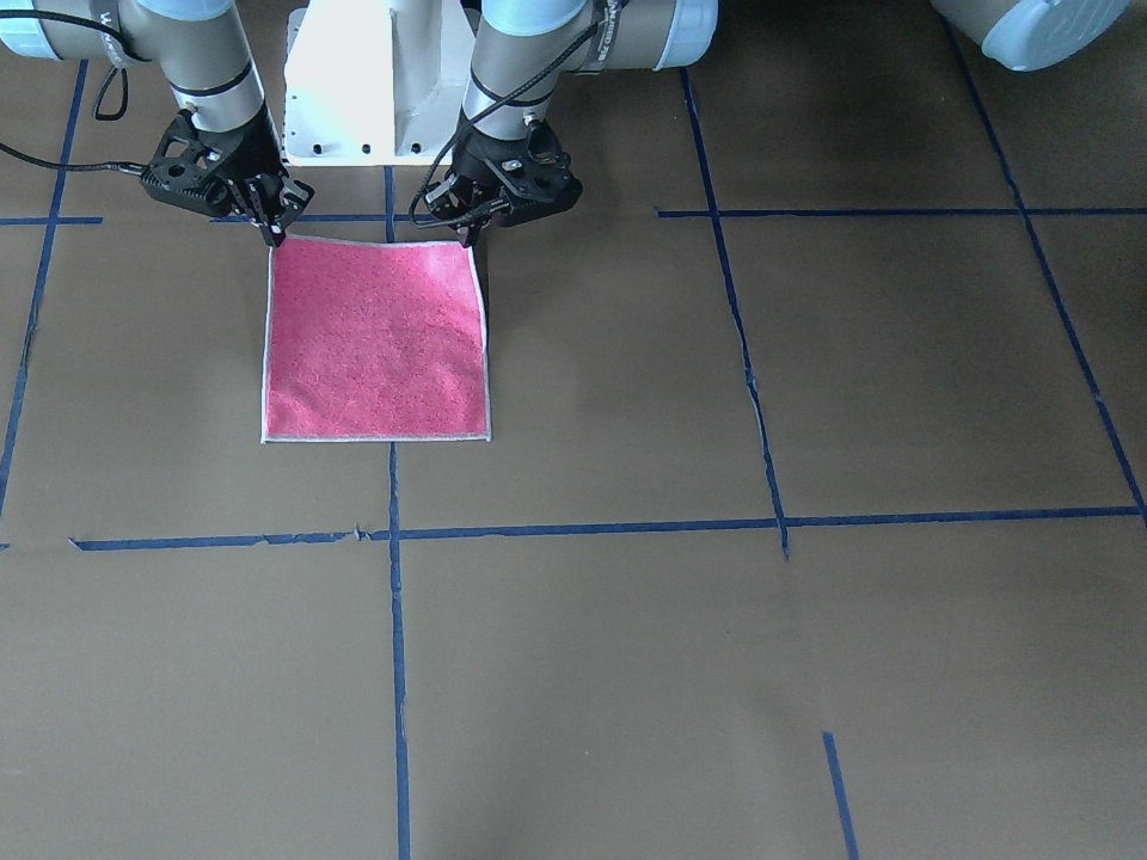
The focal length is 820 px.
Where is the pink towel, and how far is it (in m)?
(365, 342), 0.918 m
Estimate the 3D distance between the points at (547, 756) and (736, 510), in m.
0.319
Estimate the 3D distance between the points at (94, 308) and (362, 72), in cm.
42.3
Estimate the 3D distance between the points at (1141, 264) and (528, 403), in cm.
79.4
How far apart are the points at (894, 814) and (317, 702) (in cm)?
53.5
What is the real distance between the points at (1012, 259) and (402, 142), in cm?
76.3
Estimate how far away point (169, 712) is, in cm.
75.5
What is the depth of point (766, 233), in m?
1.012
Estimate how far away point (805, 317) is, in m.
0.965
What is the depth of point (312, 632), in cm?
78.8
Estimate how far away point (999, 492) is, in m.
0.880
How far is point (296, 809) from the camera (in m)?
0.729
